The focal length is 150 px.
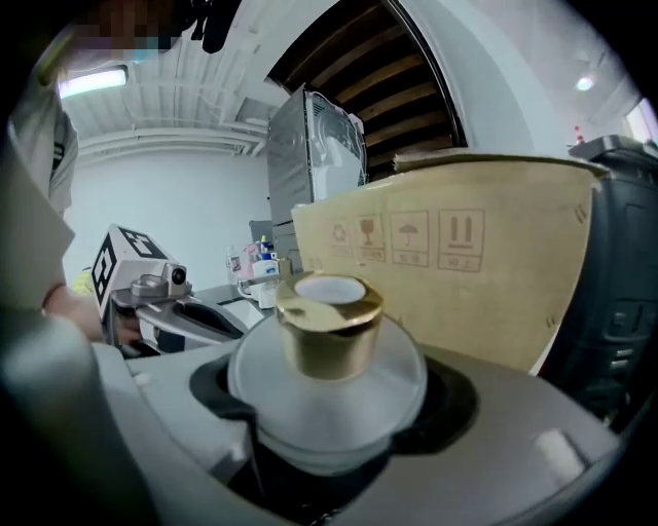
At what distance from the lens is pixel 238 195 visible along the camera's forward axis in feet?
6.824

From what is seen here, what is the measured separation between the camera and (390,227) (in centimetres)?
19.8

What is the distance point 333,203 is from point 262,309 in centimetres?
38.1

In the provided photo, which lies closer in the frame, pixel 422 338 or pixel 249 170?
pixel 422 338

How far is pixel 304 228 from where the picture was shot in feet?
1.155

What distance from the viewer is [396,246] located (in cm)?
20.0

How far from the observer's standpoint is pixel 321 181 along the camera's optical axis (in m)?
0.736

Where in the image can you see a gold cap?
(329, 324)

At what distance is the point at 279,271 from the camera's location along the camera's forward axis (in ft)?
1.381

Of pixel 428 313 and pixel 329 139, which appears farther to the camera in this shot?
pixel 329 139

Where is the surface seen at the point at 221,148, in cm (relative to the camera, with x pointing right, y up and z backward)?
(-163.0, 170.4, -173.0)

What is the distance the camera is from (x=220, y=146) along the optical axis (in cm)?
171.1

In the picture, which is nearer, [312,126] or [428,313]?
[428,313]

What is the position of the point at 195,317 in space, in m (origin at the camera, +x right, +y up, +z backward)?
(-0.140, -0.059, -0.126)

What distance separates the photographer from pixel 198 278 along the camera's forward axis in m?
1.769

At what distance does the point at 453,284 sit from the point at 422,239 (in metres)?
0.068

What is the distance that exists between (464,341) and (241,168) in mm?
2955

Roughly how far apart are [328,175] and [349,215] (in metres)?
0.625
